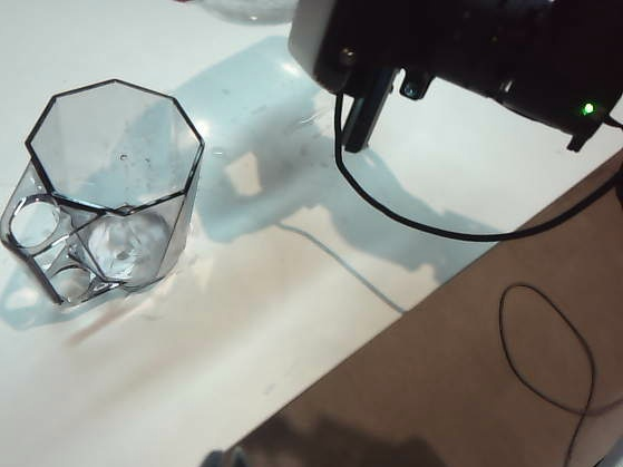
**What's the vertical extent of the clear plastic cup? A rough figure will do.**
~10 cm.

